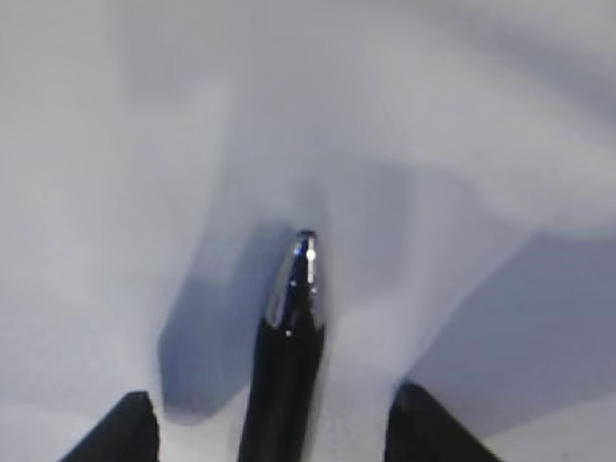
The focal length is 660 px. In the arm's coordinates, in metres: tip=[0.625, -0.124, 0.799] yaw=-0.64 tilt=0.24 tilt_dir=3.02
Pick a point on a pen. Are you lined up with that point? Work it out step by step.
Pen: pixel (289, 339)
Where the gripper would land: (269, 408)
Offset right in the image ≈ 0.004 m
Offset up in the image ≈ 0.019 m
Image right, in the arm's axes = (cos(yaw), sin(yaw)) = (cos(-0.64), sin(-0.64)) = (0.802, -0.597)
Image up, in the arm's axes = (-sin(yaw), cos(yaw)) = (0.597, 0.802)
Move = offset right * image right + offset up * image up = 0.004 * (0.802, -0.597) + 0.019 * (0.597, 0.802) = (0.015, 0.013) m
New position = tip + move = (0.625, -0.124) + (0.015, 0.013) = (0.640, -0.111) m
Length of the move = sqrt(0.015^2 + 0.013^2) = 0.01985 m
Lined up (within 0.02 m)? 0.01985 < 0.02, so yes
